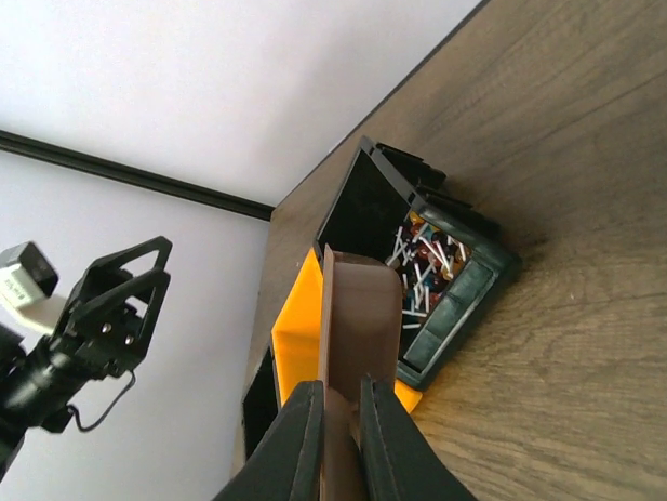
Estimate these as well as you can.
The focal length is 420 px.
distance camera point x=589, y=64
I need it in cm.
Around 26.8 cm.
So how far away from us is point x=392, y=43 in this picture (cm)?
49.2 cm, roughly.
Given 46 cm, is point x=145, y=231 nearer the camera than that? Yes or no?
no
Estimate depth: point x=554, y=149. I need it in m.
Maybe 0.279 m.
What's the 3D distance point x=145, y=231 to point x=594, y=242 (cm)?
83.0 cm or so.
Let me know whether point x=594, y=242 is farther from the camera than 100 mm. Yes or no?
yes
